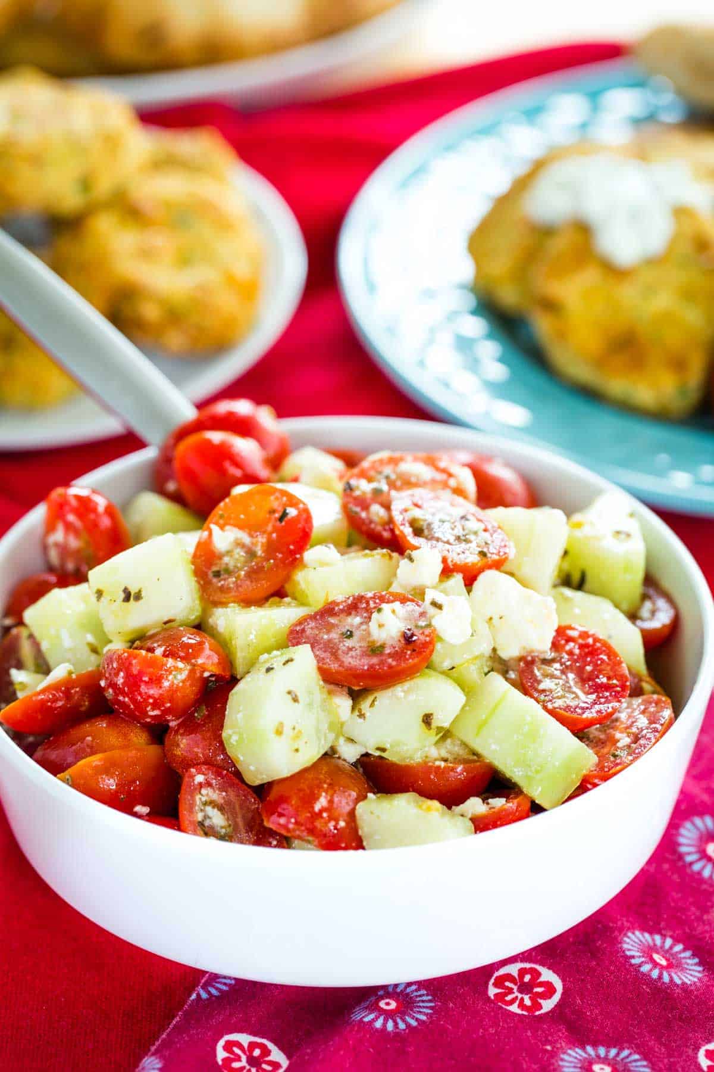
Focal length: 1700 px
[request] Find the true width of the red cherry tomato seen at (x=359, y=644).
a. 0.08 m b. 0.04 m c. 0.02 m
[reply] c
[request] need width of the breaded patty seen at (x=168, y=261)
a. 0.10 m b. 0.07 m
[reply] b
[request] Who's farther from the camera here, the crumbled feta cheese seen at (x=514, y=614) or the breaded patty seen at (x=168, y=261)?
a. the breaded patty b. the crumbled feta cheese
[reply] a
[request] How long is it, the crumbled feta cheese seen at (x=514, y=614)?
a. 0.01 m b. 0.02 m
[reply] b
